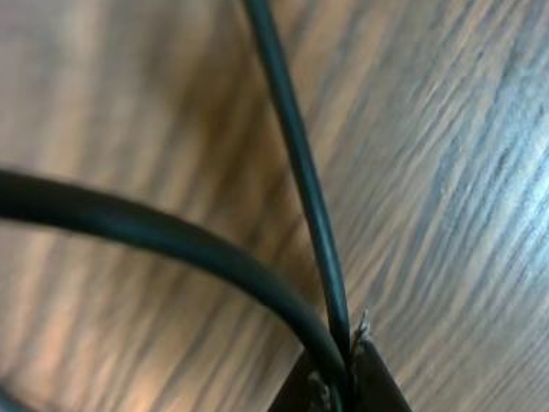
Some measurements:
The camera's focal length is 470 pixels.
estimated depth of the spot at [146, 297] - 4.5 inches.
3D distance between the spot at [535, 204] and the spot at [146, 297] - 3.5 inches.
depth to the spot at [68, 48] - 3.6 inches.
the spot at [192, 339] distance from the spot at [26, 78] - 2.6 inches.
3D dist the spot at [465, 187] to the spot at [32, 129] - 3.5 inches.
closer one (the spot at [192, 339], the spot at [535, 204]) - The spot at [535, 204].
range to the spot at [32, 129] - 3.9 inches.
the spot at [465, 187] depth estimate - 3.6 inches.
